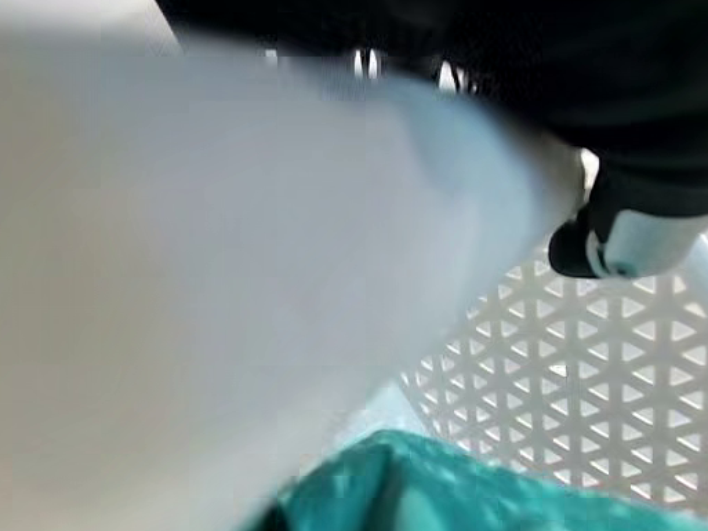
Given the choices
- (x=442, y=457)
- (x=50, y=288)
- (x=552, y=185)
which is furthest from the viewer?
(x=442, y=457)

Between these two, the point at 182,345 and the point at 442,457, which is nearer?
the point at 182,345

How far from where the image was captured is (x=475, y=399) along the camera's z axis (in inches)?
10.07

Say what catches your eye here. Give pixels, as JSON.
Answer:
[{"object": "white laundry basket", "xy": [590, 389]}]

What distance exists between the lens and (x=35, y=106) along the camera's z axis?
2.14 inches

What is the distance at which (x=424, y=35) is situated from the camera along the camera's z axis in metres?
0.063

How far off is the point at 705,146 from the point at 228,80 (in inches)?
2.63

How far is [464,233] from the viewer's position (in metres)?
0.076

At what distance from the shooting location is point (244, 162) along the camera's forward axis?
0.207 ft

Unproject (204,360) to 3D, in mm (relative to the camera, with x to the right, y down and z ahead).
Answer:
(-22, 14, 65)

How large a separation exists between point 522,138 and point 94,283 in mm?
70

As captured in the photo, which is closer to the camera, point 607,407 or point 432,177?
point 432,177

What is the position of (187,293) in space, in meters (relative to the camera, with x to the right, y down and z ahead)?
(-0.023, 0.004, 0.062)

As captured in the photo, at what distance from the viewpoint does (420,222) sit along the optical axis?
0.220 ft

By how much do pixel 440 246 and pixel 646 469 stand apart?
0.196 m

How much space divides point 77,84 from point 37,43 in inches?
0.54

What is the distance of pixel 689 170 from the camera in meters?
0.061

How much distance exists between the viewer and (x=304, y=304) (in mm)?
68
